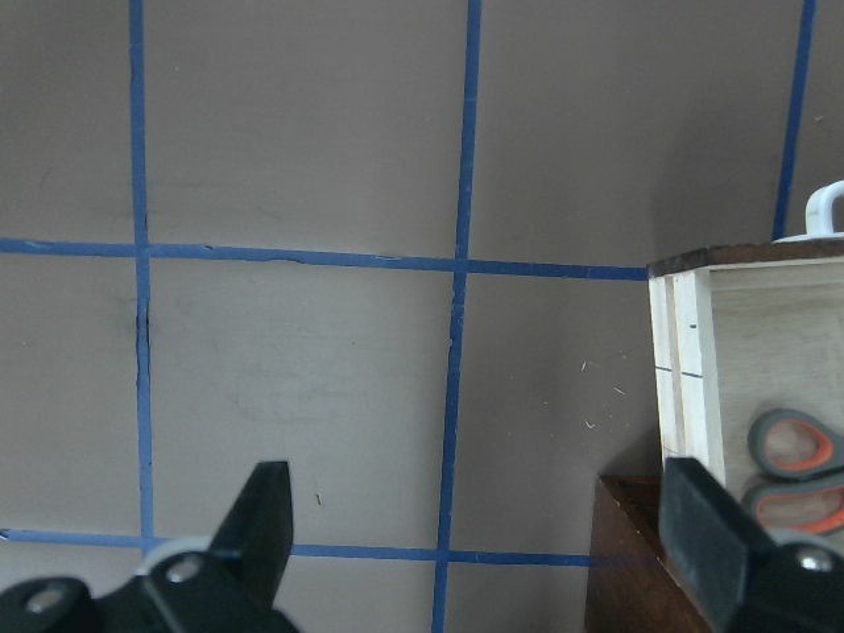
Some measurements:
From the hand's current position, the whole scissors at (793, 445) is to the right.
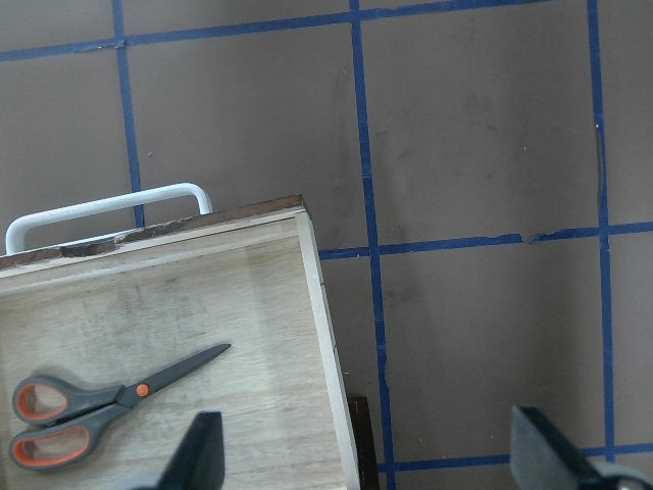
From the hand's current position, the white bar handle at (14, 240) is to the left.
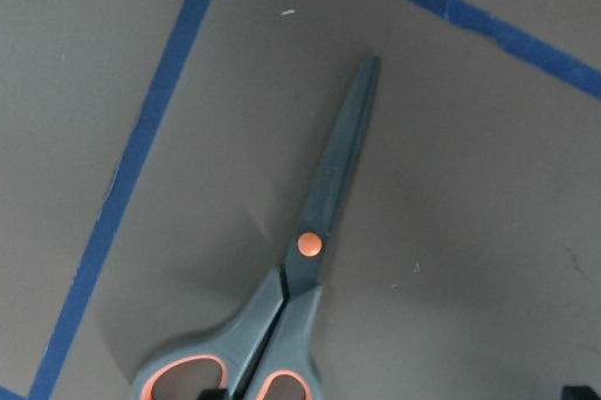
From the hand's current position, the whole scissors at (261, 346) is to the left.
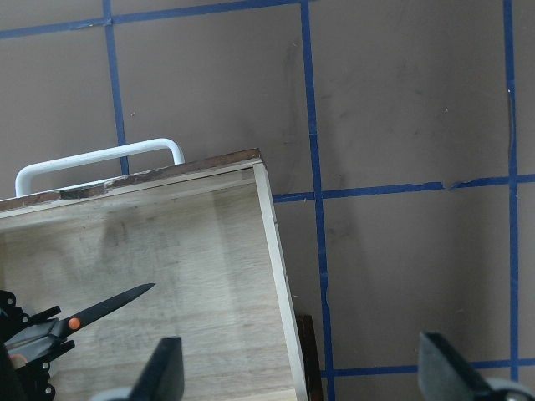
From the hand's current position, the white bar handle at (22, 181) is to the left.
